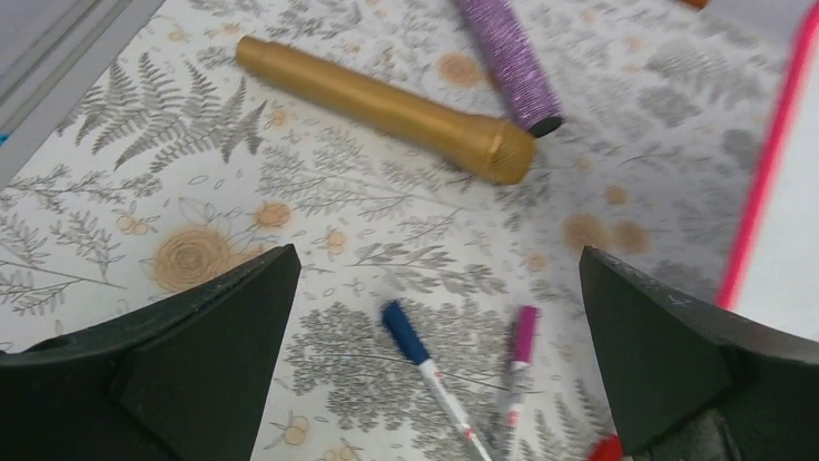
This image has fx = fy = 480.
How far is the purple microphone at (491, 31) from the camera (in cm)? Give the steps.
Physical size: about 3.7 cm
Edge pixels: (478, 38), (516, 20)
Apparent size = sqrt((516 - 478)^2 + (38 - 20)^2) = 42 px
Distance from the camera = focal length * physical size / apparent size = 480 * 3.7 / 42 = 42.3 cm
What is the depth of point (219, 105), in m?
0.35
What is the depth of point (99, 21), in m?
0.37
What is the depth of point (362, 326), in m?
0.30
